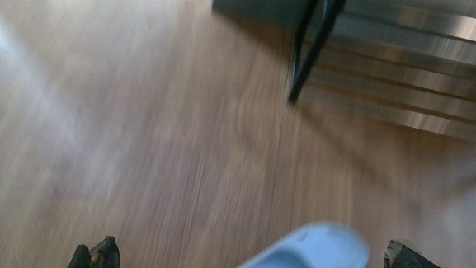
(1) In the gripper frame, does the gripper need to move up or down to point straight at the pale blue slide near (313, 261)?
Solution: Down
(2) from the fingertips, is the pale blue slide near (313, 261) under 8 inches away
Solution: Nope
